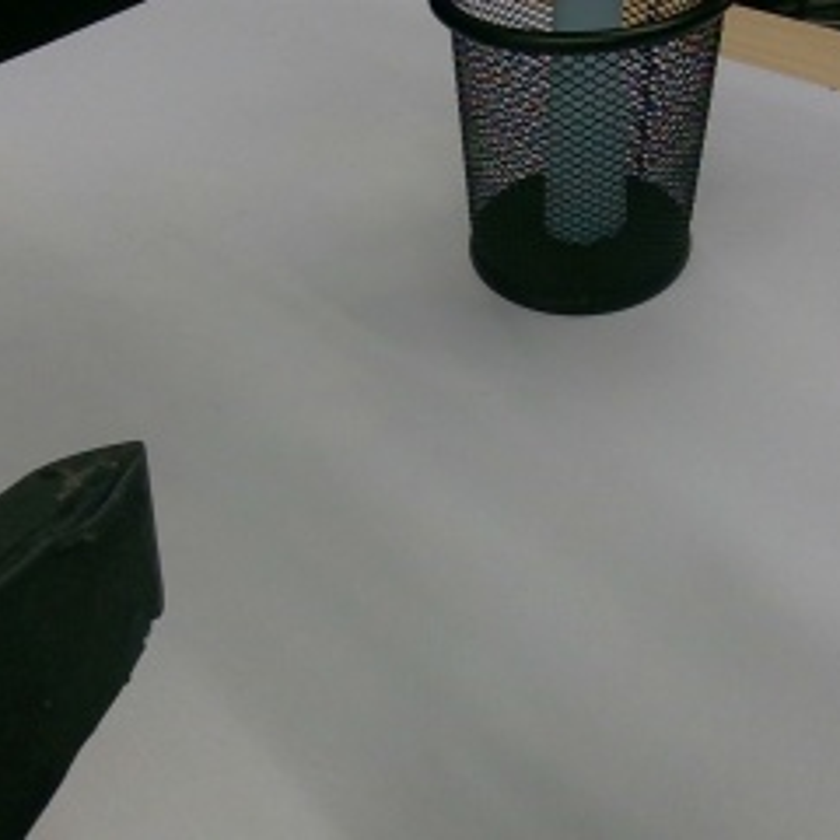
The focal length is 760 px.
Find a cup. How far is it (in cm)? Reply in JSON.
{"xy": [663, 159], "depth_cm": 23.0}
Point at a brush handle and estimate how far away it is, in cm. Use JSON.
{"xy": [582, 159], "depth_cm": 22.2}
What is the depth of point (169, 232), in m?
0.325
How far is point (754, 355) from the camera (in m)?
0.248
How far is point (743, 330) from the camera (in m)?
0.256
